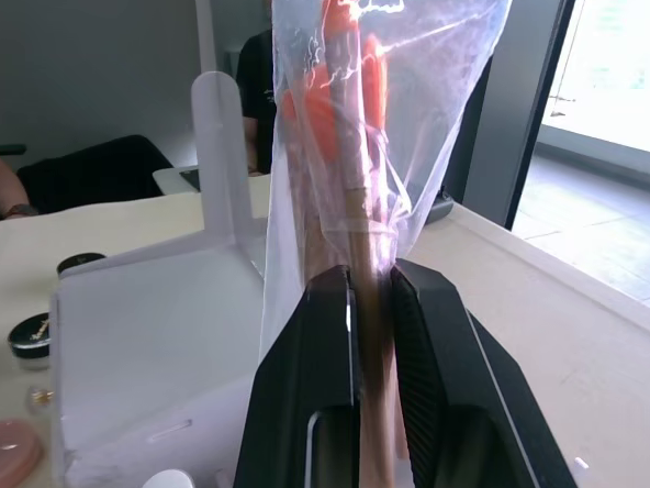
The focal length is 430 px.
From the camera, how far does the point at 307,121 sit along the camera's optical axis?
10.6 centimetres

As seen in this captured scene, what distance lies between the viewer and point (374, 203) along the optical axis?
0.096 metres

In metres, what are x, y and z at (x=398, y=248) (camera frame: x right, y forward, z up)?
(0.017, 0.098, -0.001)

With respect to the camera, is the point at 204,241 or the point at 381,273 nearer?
the point at 381,273

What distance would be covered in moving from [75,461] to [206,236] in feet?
0.616

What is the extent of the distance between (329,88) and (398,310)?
56mm

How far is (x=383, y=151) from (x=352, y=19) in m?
0.034

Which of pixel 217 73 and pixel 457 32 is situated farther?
pixel 217 73

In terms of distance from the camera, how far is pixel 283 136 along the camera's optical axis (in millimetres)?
122

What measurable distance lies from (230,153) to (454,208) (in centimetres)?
49.4

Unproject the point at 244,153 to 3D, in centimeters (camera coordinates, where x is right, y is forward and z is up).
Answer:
(-5.9, 31.4, 6.6)

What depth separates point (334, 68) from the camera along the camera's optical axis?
0.344ft

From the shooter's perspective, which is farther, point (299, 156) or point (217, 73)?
point (217, 73)

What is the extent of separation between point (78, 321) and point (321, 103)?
8.93 inches

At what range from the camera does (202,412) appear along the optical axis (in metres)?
0.204

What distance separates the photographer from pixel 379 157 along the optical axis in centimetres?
10.0

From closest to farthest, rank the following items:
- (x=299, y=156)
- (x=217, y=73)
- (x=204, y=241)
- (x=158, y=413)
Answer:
(x=299, y=156), (x=158, y=413), (x=217, y=73), (x=204, y=241)

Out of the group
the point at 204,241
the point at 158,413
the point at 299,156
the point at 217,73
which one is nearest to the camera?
the point at 299,156

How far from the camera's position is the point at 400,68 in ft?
0.355

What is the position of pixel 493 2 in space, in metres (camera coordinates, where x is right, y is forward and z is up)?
(0.044, 0.110, 0.063)

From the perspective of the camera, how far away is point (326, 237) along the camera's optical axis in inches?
4.00

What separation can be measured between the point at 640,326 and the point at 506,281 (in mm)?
145

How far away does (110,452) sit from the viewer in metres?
0.187
